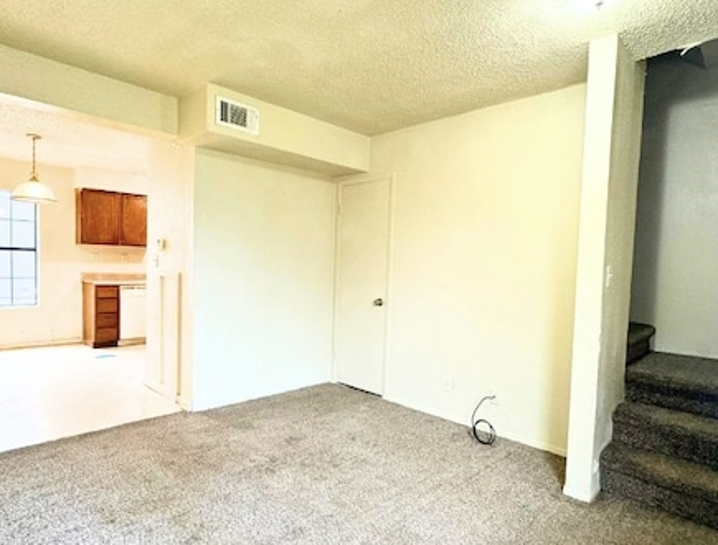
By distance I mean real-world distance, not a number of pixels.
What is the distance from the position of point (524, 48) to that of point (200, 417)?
351 cm

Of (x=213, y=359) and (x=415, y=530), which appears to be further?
(x=213, y=359)

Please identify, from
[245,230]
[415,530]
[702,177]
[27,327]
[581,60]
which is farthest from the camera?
[27,327]

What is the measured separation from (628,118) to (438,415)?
260 centimetres

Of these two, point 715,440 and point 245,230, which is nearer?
point 715,440

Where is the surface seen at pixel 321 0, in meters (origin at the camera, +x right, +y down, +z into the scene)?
(-0.19, -1.33, 2.29)

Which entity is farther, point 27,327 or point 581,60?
point 27,327

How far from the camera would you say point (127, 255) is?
24.2 feet

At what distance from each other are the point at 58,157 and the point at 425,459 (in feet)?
19.5

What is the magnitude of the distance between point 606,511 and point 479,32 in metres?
2.68

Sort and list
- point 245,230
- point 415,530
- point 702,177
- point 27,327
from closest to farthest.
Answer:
1. point 415,530
2. point 702,177
3. point 245,230
4. point 27,327

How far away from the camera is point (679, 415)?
2751 millimetres

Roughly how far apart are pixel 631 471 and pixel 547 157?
2.12m

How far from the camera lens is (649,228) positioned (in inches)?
141

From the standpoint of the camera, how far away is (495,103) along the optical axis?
141 inches

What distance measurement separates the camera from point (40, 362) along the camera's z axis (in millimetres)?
5447

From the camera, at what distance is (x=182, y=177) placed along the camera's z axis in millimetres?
3928

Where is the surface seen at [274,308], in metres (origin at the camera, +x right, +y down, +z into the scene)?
(-0.82, 0.35, 4.39)

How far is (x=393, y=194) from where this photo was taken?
4338mm

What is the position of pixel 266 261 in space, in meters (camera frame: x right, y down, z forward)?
(-0.89, -0.09, 4.32)

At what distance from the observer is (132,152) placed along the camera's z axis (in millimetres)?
5492

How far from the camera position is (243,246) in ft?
13.6

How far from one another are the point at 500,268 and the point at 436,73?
1.50 meters
